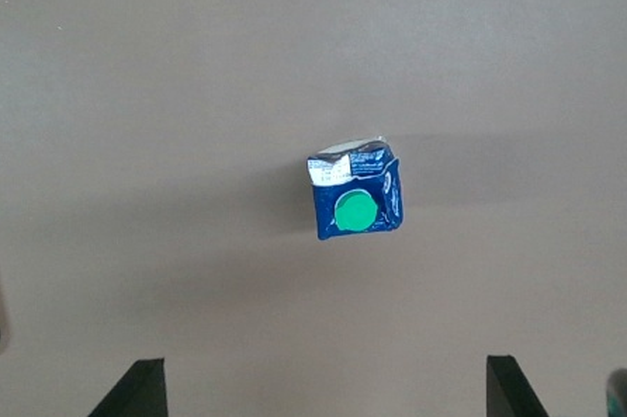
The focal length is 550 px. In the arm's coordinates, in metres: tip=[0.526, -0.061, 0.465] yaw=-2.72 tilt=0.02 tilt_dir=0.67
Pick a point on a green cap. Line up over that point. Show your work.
Green cap: at (354, 211)
Spot straight below the gripper: (351, 204)
Error right in the picture ≈ 0.003 m
Error up in the picture ≈ -0.006 m
Picture right, in the arm's axes = (cos(yaw), sin(yaw)) = (cos(-2.72), sin(-2.72)) = (-0.912, -0.409)
Picture up, in the arm's axes = (-sin(yaw), cos(yaw)) = (0.409, -0.912)
Move = error right × picture right + error up × picture up = 0.003 × (-0.912, -0.409) + (-0.006) × (0.409, -0.912) = (-0.005, 0.004) m
New position = tip + move = (0.526, -0.061) + (-0.005, 0.004) = (0.521, -0.057) m
Length of the move = √((-0.005)² + 0.004²) = 0.006 m
Already lined up (within 0.02 m)? 0.006 < 0.02, so yes
